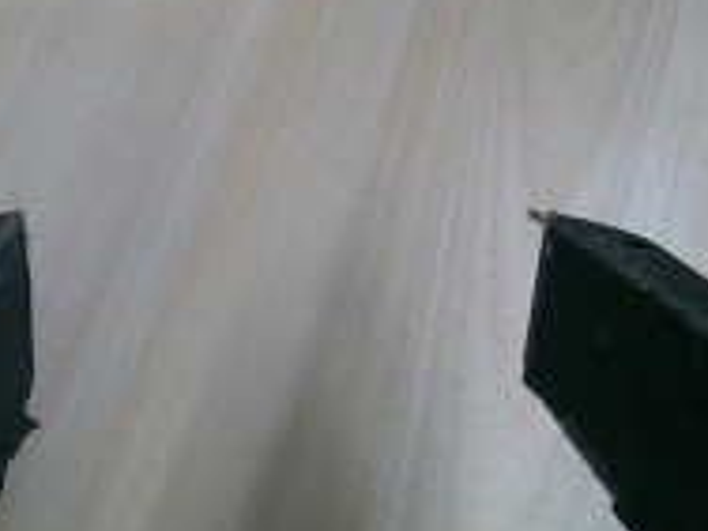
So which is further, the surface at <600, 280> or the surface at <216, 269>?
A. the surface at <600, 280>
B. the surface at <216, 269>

B. the surface at <216, 269>

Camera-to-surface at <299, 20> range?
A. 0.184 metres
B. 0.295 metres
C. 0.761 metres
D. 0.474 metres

A. 0.184 metres

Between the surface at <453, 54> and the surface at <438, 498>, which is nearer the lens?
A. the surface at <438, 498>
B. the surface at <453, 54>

A. the surface at <438, 498>

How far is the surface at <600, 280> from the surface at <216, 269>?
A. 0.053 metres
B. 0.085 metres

B. 0.085 metres

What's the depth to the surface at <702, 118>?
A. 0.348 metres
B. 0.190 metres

B. 0.190 metres

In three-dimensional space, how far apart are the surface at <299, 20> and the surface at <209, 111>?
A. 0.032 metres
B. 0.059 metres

A. 0.032 metres

